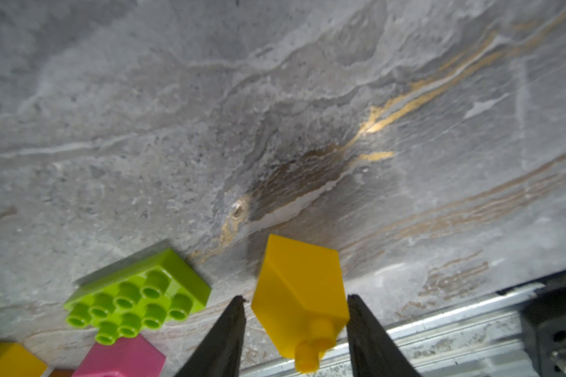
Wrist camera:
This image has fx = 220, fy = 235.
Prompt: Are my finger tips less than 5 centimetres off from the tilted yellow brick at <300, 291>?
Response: yes

